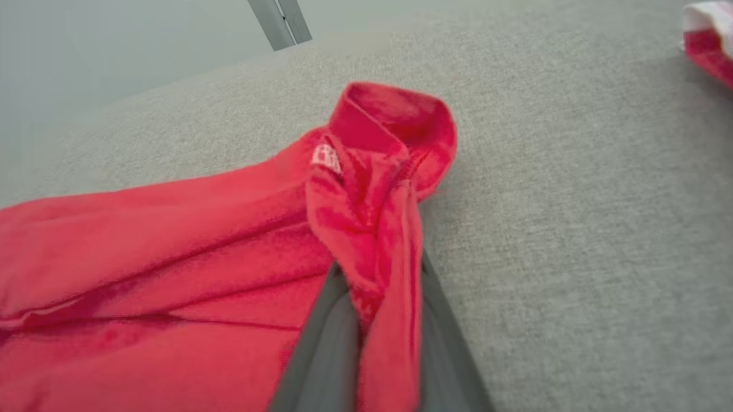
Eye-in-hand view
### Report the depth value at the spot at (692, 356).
85 mm.

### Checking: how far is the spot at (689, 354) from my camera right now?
85 mm from the camera.

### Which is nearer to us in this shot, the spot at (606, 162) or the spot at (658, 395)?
The spot at (658, 395), I think.

